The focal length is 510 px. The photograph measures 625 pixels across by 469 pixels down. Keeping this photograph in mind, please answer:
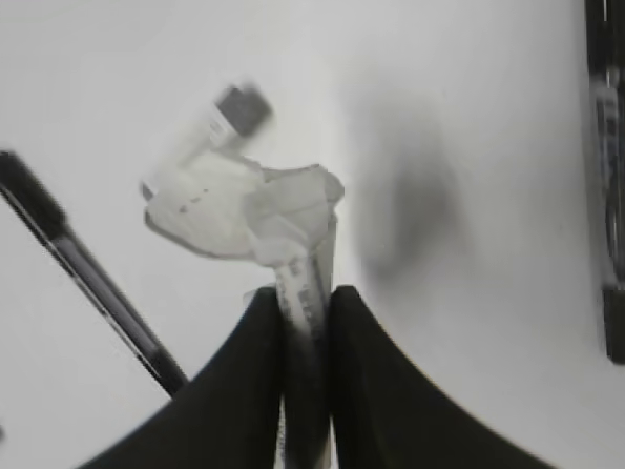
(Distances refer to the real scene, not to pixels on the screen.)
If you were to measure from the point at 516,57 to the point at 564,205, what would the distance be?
5.1 cm

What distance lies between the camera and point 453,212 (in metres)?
0.182

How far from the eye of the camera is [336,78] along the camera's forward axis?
17.8 cm

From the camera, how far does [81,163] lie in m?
0.219

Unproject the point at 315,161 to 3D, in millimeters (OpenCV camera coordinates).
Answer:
(1, -27, 190)

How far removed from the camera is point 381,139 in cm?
18.0

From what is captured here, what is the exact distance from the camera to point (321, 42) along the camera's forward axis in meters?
0.175

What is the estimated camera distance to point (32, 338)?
0.257m

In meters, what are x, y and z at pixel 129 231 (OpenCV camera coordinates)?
(-0.079, -0.001, 0.222)

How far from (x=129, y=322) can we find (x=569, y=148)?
0.188 metres

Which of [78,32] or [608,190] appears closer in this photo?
[608,190]

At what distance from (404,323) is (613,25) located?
119mm

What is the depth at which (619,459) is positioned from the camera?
19.1cm

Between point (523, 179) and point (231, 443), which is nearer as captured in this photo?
point (231, 443)

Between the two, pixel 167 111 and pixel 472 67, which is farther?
pixel 167 111

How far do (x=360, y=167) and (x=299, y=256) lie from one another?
3.55 inches

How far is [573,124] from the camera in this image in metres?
0.163
